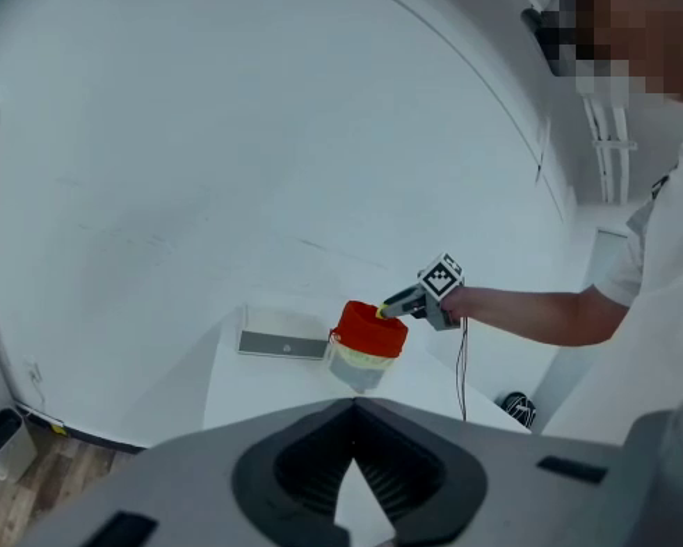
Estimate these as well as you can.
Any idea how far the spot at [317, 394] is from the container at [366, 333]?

17.8 cm.

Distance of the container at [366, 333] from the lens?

45.7 cm.

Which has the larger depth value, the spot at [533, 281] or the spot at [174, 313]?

The spot at [533, 281].

